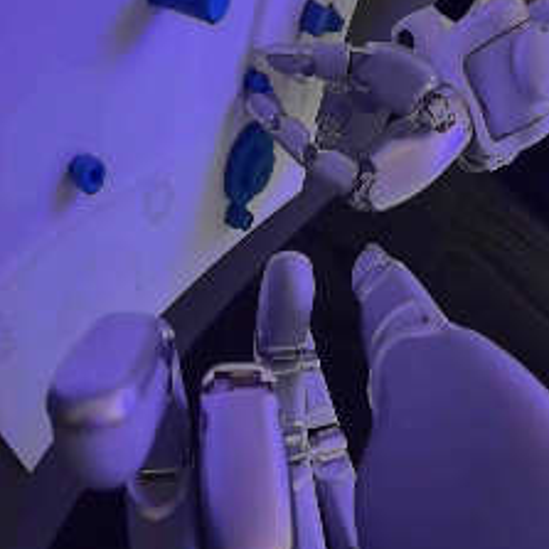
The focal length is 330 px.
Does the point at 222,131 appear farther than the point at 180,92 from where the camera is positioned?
Yes

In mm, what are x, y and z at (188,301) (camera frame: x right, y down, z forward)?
(-85, 19, 329)

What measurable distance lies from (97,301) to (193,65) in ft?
0.424

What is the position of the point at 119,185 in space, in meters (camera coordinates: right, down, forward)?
(-0.092, -0.044, 0.194)

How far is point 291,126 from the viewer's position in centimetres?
24.5

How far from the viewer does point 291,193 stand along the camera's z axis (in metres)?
0.455

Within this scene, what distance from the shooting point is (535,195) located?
2217 millimetres

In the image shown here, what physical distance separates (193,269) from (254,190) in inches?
3.13

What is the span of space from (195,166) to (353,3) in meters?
0.227

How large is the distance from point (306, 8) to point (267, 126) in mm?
91

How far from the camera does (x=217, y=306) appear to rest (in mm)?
402

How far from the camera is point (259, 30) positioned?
232 millimetres

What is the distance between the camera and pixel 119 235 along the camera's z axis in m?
0.210

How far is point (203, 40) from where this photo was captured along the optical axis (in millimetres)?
198

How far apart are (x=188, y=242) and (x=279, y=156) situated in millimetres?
136

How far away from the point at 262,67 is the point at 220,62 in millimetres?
52

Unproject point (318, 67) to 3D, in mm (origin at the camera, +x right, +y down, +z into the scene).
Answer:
(25, -124, 237)

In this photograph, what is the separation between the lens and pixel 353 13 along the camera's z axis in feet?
1.133

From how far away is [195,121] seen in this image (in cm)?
23.0
